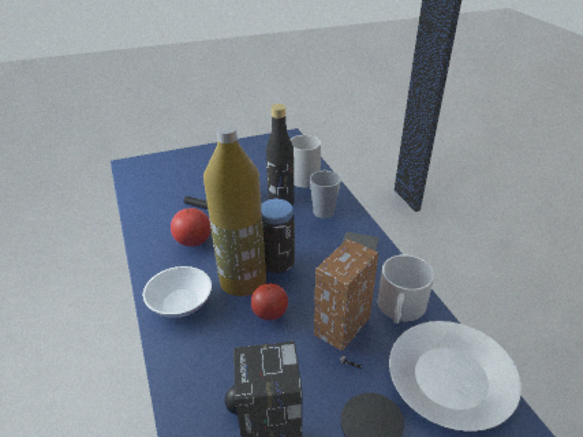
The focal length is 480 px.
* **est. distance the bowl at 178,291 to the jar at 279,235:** 21.4 centimeters.
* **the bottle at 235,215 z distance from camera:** 76.3 centimeters.
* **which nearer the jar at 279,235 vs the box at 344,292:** The box.
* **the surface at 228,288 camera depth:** 87.1 centimeters.
